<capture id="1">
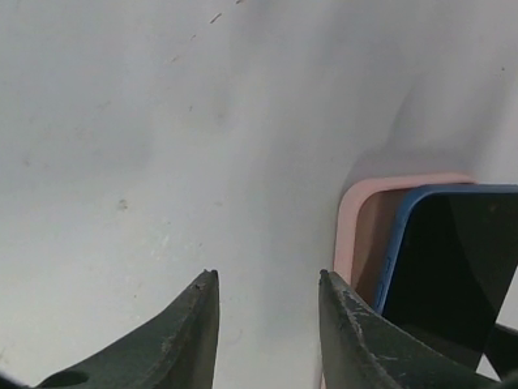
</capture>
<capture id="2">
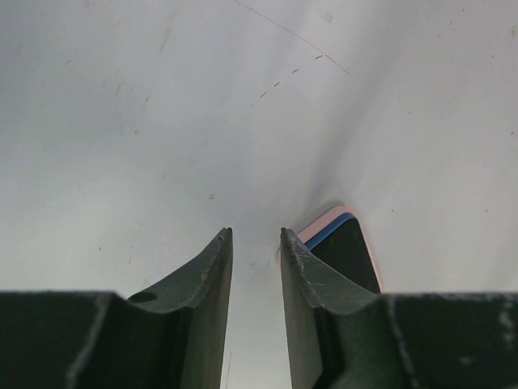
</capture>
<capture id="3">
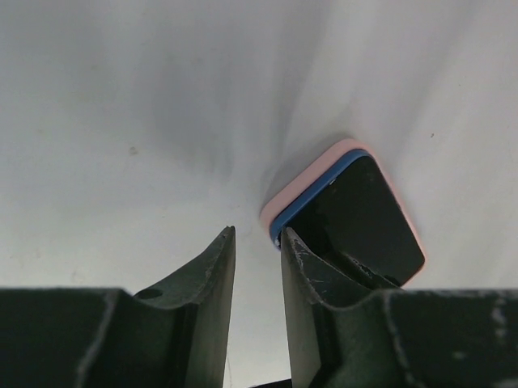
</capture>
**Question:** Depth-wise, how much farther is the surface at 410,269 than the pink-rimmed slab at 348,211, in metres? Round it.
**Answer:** 0.06 metres

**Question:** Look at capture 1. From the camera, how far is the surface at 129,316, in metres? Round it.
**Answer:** 0.20 metres

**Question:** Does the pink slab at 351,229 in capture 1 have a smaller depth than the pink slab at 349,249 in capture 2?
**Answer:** yep

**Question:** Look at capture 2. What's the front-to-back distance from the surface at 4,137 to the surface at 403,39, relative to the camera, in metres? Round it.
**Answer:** 0.09 metres

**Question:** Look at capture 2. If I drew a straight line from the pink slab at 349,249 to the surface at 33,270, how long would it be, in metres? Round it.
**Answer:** 0.22 metres

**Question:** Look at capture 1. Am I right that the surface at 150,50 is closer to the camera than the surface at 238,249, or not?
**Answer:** yep

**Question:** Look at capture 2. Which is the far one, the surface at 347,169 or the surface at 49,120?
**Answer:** the surface at 347,169

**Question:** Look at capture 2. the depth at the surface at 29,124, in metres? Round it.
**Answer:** 0.15 metres

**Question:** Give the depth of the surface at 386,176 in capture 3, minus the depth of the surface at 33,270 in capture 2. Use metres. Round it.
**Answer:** 0.03 metres

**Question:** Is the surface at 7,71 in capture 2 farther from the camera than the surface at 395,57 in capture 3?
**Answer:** nope

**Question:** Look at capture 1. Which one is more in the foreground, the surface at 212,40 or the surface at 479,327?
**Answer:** the surface at 212,40

